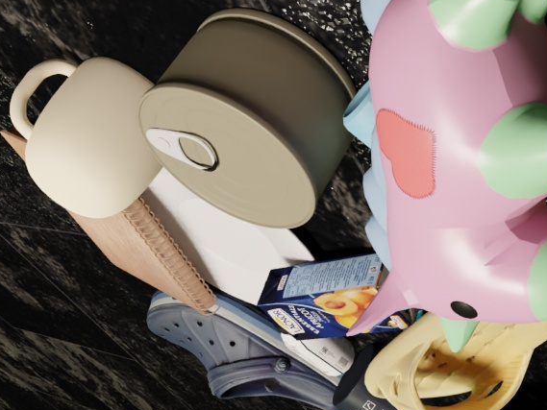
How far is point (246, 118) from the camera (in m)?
0.532
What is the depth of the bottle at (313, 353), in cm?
84.7
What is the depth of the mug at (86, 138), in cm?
67.1
